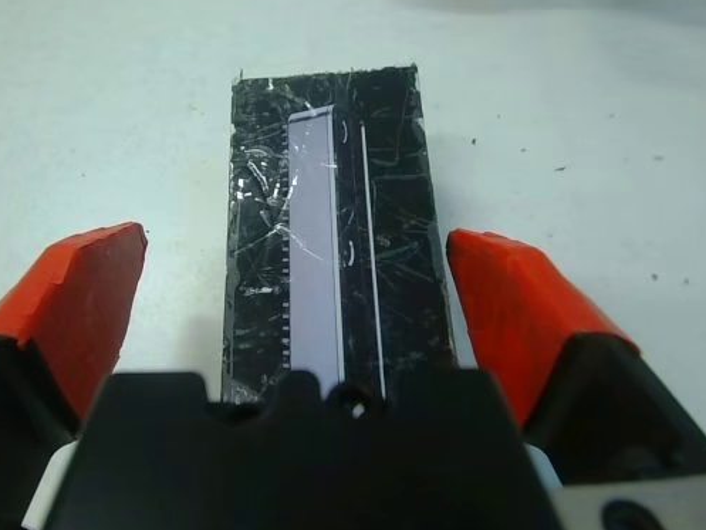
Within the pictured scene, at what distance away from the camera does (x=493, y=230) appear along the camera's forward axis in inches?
6.54

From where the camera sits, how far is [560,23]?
0.22 m

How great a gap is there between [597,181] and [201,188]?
6.15 inches

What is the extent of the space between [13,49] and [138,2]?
0.231 feet

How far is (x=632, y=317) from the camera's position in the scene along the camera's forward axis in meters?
0.15

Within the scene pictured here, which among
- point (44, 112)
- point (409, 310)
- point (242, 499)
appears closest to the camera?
point (242, 499)

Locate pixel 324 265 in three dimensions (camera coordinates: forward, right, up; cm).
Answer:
(11.5, -0.8, 0.0)

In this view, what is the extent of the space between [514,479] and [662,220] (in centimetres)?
15.9

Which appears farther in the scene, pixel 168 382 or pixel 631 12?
pixel 631 12

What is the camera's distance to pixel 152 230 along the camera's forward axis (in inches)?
6.31

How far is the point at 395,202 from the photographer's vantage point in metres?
0.12

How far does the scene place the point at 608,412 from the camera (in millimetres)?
74

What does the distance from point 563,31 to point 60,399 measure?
0.25 meters

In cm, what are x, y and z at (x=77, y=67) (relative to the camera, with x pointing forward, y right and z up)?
(20.1, -13.8, 9.9)

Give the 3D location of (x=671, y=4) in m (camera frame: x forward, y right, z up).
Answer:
(0.233, 0.159, 0.131)

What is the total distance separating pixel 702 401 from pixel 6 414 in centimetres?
18.0

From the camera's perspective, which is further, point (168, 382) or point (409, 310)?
point (409, 310)

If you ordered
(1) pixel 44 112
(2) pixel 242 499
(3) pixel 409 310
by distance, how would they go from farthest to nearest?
(1) pixel 44 112
(3) pixel 409 310
(2) pixel 242 499

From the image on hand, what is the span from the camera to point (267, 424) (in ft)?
0.17

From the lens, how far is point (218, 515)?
4.2 centimetres

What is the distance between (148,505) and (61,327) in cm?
4.9

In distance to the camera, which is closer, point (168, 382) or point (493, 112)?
point (168, 382)

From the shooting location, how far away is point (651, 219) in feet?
0.56
